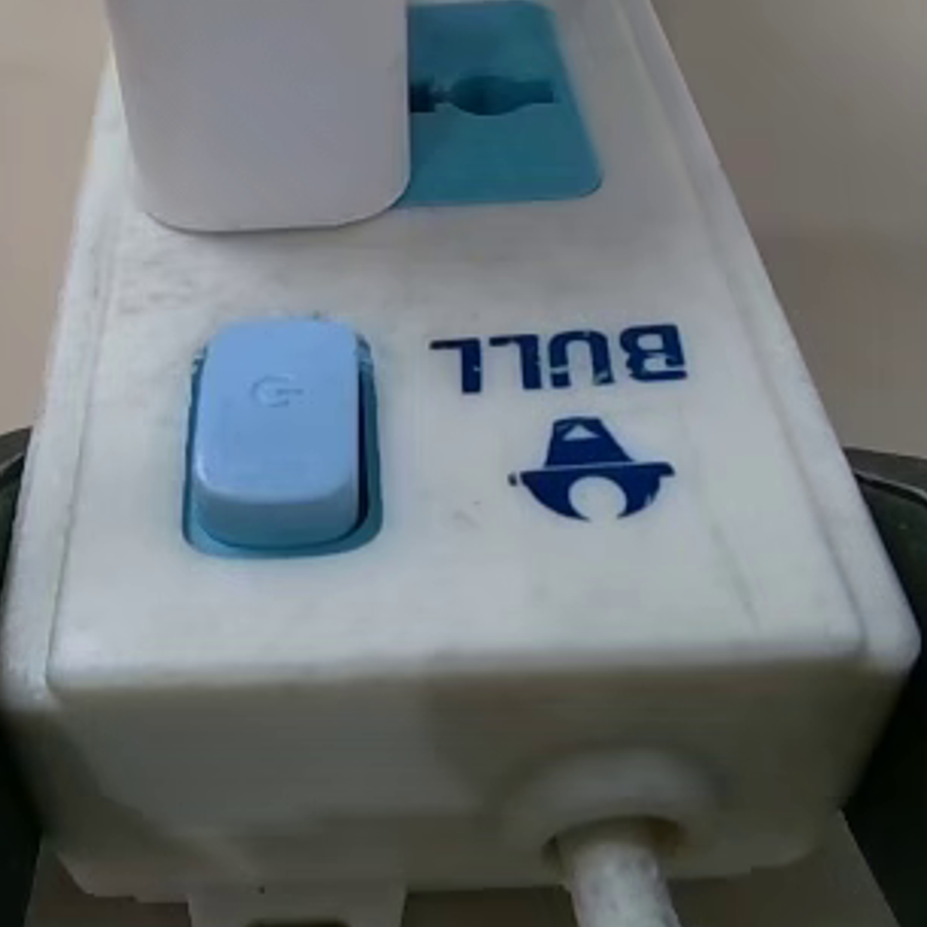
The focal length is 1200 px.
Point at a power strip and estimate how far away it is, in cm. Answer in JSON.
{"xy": [612, 603], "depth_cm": 6.9}
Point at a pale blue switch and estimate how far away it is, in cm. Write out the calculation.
Pixel: (281, 390)
Edges: (192, 434), (360, 434)
Apparent size = 360 - 192 = 168 px
Real size ≈ 1.1 cm
Depth = focal length × real size / apparent size = 1200 × 1.1 / 168 = 7.9 cm
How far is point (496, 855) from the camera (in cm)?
7.9
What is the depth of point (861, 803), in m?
0.079
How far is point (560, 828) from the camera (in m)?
0.077
